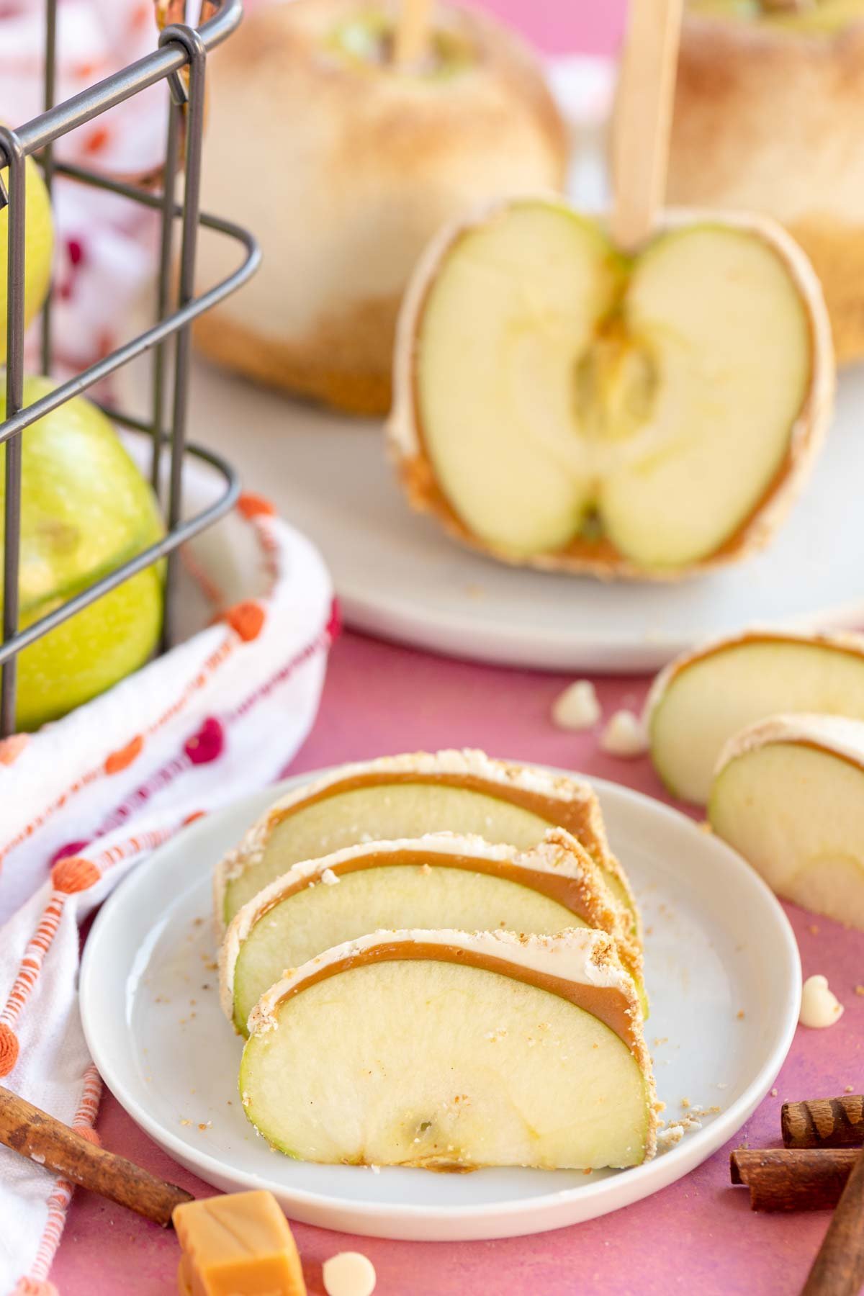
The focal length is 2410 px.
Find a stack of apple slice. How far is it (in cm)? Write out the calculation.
Pixel: (437, 970)
Endpoints: (250, 829), (654, 1133)
Apparent span = √((654 - 250)² + (1133 - 829)²) = 506 px
True span ≈ 8.9 cm
Distance = focal length · true span / apparent span = 2410 · 8.9 / 506 = 42.4 cm
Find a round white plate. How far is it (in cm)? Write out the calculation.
Pixel: (687, 1035)
Endpoints: (91, 1050), (795, 1014)
Apparent span = √((795 - 91)² + (1050 - 1014)²) = 705 px
True span ≈ 13.4 cm
Distance = focal length · true span / apparent span = 2410 · 13.4 / 705 = 45.8 cm
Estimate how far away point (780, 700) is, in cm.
52.2
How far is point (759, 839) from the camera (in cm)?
50.4
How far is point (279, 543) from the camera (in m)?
0.554
